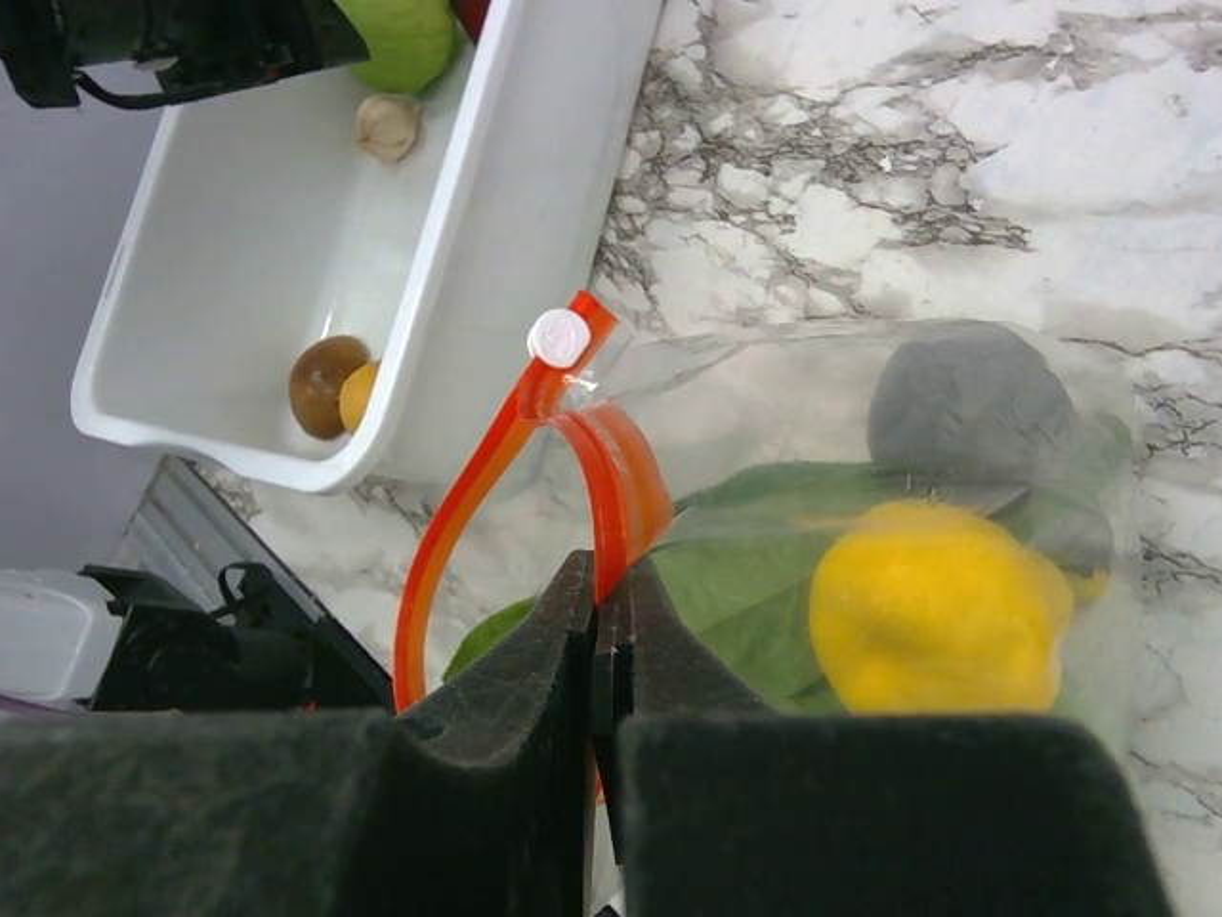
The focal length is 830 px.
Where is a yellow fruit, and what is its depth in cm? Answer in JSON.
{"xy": [942, 606], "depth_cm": 23.9}
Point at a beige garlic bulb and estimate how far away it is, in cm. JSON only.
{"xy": [390, 115], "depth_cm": 61.3}
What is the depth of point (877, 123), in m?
0.435
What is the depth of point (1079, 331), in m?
0.359
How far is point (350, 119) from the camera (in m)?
0.649
